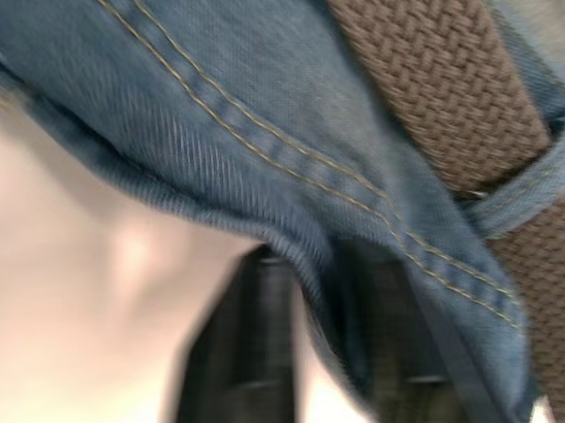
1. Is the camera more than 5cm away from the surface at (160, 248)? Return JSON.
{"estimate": true}
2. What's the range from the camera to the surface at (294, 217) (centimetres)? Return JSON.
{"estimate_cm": 9.1}
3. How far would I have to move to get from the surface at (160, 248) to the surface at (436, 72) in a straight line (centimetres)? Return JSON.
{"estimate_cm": 8.6}
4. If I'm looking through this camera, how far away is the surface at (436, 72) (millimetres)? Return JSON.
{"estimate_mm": 107}
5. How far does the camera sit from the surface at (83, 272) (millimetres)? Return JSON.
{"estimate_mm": 102}
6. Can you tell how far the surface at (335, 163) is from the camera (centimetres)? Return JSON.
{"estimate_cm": 10.4}
